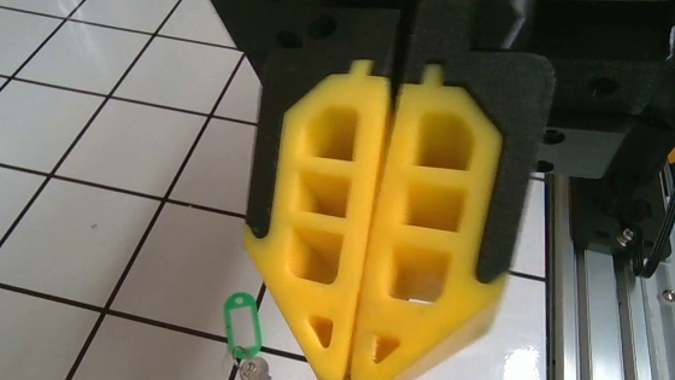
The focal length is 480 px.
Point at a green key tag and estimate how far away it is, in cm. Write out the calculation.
Location: (242, 321)
Endpoints: (226, 328), (257, 323)
Span in pixels = √((257 - 226)² + (328 - 323)²) = 31 px
Real span ≈ 2.1 cm
Distance from the camera = focal length · real span / span in pixels = 480 · 2.1 / 31 = 32.5 cm
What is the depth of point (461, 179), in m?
0.085
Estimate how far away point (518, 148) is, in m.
0.082
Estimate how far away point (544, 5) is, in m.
0.102
